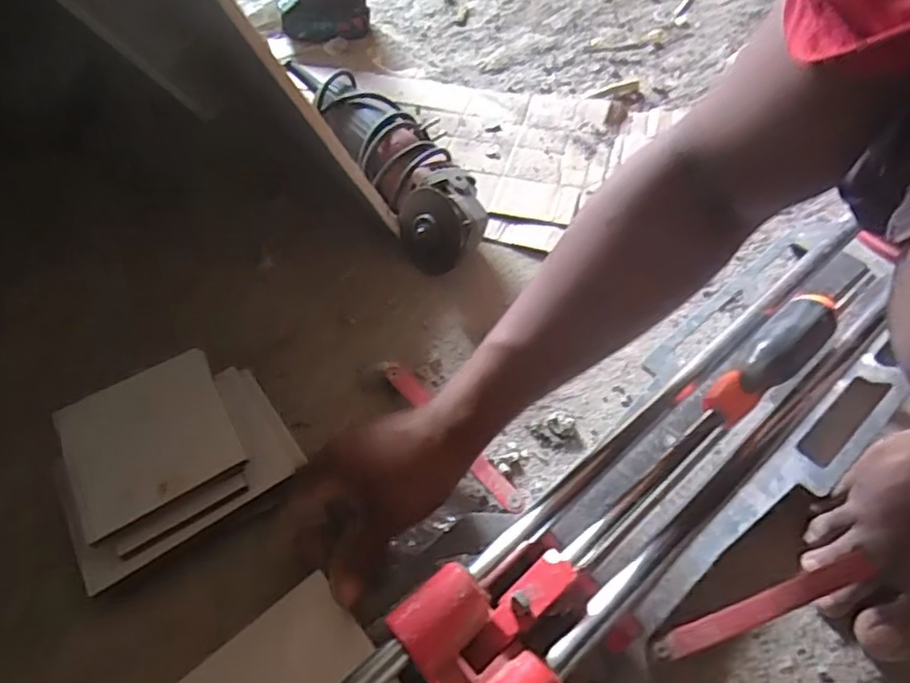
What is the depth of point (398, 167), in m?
0.580
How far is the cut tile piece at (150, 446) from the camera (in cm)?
40.0
